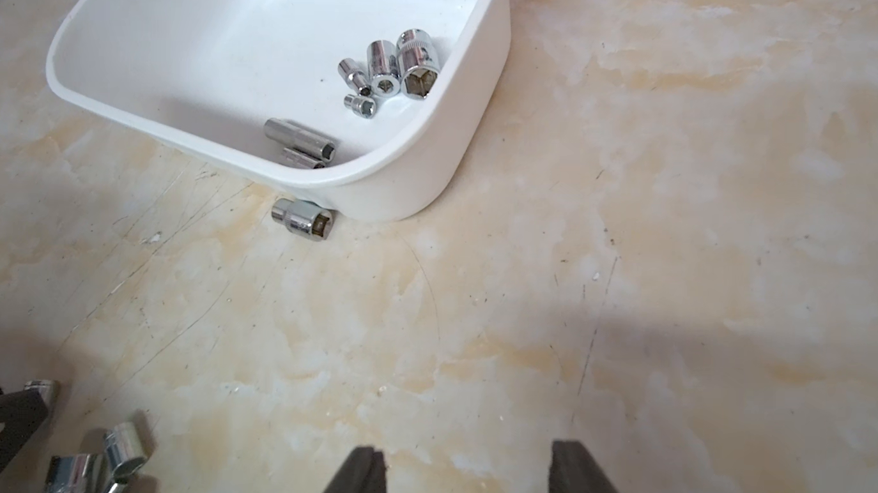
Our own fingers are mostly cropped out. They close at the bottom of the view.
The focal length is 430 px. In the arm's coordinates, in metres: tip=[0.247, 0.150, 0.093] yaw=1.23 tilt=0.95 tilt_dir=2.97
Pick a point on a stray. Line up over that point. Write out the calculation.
Stray: pixel (303, 218)
Where the gripper would land: (510, 476)
Error right in the picture ≈ -0.099 m
Error up in the picture ≈ 0.108 m
Picture right, in the arm's axes = (cos(yaw), sin(yaw)) = (cos(1.23), sin(1.23)) = (0.334, 0.942)
Picture up, in the arm's axes = (-sin(yaw), cos(yaw)) = (-0.942, 0.334)
Move = error right · picture right + error up · picture up = -0.099 · (0.334, 0.942) + 0.108 · (-0.942, 0.334) = (-0.135, -0.057) m
Target = tip + move = (0.247, 0.150) + (-0.135, -0.057) = (0.112, 0.093) m
Distance to move = √((-0.135)² + (-0.057)²) = 0.147 m
Lined up already (within 0.02 m)? 0.147 ≥ 0.02, so no
